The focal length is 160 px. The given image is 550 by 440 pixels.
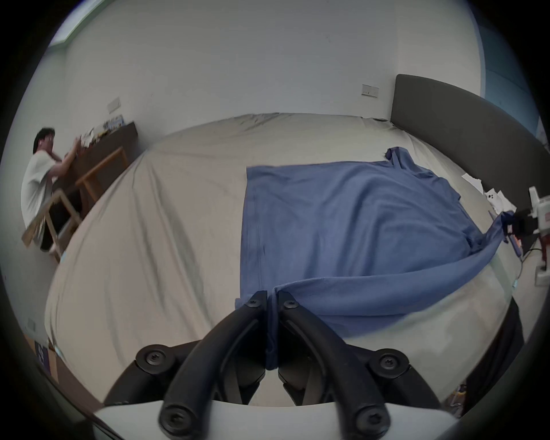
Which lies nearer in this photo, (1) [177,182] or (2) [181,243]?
(2) [181,243]

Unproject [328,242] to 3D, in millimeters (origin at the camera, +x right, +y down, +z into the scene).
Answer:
(85, 34, 252)

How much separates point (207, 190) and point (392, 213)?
1.393 ft

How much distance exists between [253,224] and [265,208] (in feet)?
0.15

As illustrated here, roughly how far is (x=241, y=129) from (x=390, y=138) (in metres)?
0.82

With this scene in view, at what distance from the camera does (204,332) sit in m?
0.16

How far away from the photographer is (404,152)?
0.45 metres

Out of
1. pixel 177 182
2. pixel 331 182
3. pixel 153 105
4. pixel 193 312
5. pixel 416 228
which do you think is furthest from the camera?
pixel 153 105

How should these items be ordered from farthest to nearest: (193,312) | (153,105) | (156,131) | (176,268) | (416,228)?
(156,131) > (153,105) > (416,228) > (176,268) > (193,312)

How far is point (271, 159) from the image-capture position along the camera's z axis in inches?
18.55

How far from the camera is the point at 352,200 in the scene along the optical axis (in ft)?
1.05

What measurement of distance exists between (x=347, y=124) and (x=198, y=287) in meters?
1.07

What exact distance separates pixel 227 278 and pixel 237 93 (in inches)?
48.91

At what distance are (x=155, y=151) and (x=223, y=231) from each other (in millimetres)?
854

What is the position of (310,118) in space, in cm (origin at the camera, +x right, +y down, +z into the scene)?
(22.3, -65.9, 90.6)

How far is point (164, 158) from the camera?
0.60 m

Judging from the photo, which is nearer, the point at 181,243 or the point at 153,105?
the point at 181,243

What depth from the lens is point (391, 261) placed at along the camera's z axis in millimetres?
215

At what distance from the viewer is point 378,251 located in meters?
0.23

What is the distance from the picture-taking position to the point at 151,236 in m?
0.28

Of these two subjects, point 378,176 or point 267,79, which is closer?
point 378,176

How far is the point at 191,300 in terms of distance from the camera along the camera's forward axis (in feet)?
0.63

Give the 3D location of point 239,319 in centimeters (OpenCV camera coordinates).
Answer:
(-1.8, 5.0, 7.2)
